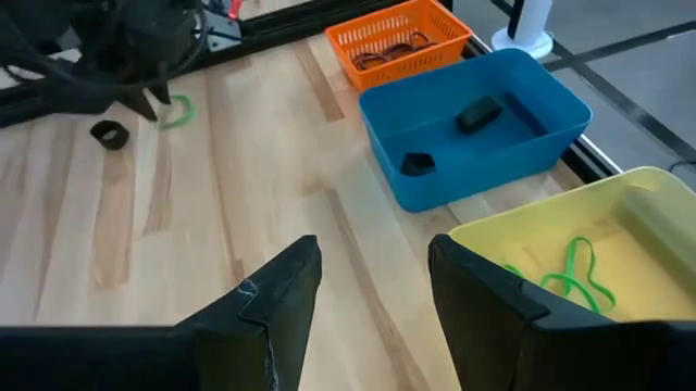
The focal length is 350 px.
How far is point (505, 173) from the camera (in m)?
0.33
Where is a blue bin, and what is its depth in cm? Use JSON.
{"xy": [411, 108], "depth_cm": 39.0}
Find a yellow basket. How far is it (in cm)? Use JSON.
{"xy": [632, 211], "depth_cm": 29.0}
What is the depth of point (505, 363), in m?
0.07
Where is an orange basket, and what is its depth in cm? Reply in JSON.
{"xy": [383, 28], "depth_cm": 47.9}
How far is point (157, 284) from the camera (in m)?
0.33
